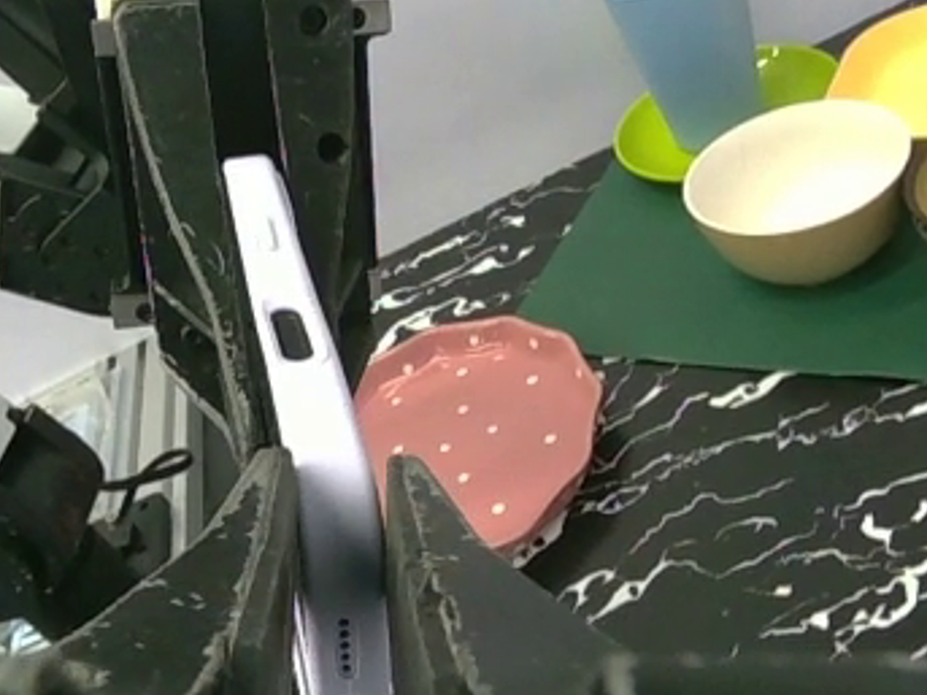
Prompt: How much jaw opening does the bowl near [790, 193] require, in inches? Use a full sentence.
Response: Measured across, the bowl near [790, 193] comes to 4 inches.

Prompt: From the phone near [339, 590], how far is the bowl near [790, 193], in inches? Reply in plain English.
Response: Straight-line distance, the phone near [339, 590] to the bowl near [790, 193]: 21 inches.

Prompt: What's the z-distance of the phone near [339, 590] from the camera, in inches? Use a full sentence.
Response: In this image, the depth of the phone near [339, 590] is roughly 6 inches.

